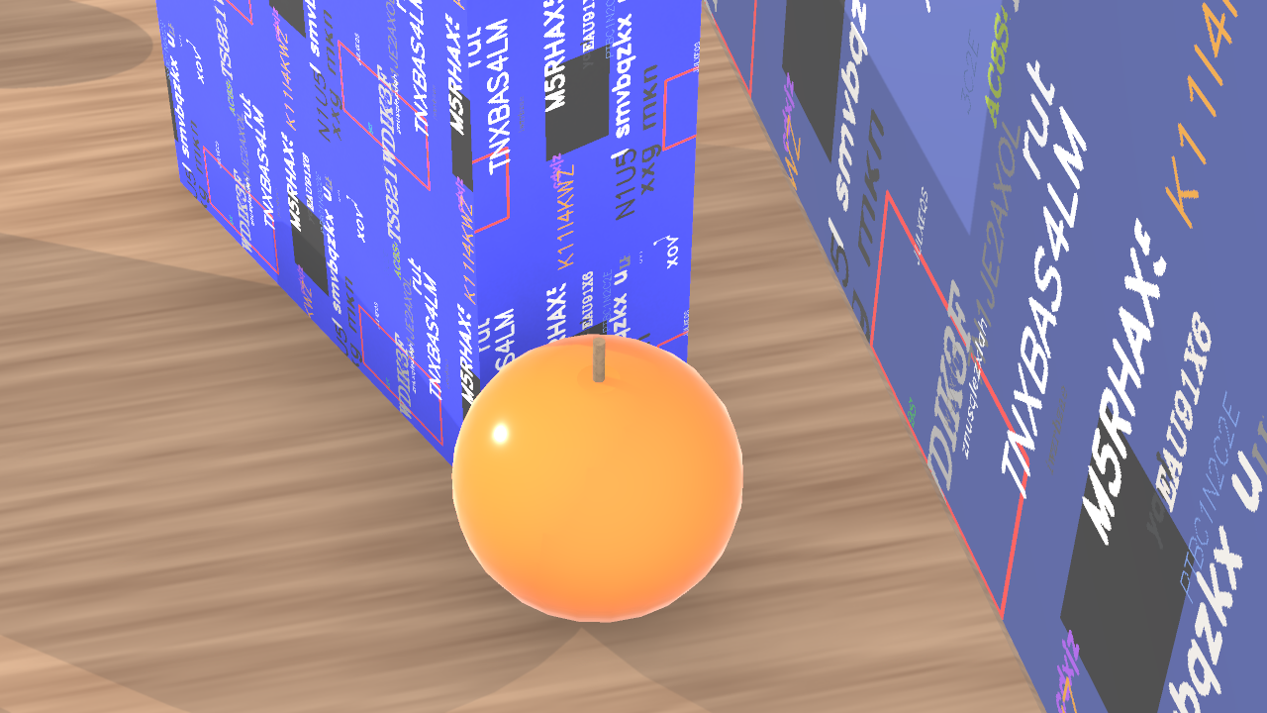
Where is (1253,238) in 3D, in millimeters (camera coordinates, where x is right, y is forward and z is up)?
(124, 497, 24)

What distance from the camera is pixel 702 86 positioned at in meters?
0.68

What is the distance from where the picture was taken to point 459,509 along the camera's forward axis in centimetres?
51.3

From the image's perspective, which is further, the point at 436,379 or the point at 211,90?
the point at 211,90

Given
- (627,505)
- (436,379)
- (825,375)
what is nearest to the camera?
(627,505)

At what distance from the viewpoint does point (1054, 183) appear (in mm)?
598

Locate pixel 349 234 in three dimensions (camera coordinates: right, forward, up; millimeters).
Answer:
(-64, 559, 28)

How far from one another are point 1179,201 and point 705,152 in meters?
0.16

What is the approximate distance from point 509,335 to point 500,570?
0.173 ft

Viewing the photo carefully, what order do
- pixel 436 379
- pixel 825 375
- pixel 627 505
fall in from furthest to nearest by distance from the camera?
pixel 825 375
pixel 436 379
pixel 627 505

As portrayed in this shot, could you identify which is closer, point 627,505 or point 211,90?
point 627,505

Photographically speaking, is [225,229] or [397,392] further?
[225,229]

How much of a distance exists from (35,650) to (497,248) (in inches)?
5.11

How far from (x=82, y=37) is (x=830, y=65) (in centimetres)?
22.7

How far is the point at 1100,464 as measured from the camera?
597 millimetres

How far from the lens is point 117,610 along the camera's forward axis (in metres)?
0.53

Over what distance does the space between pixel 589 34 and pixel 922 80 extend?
210 millimetres

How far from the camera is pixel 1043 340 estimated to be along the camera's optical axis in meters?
0.62

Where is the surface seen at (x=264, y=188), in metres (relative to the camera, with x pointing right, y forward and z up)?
(-0.088, 0.592, 0.040)

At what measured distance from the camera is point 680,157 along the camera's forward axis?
0.53 meters

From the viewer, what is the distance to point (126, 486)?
22.00 inches

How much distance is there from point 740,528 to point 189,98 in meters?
0.18

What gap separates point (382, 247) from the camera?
54.7 cm
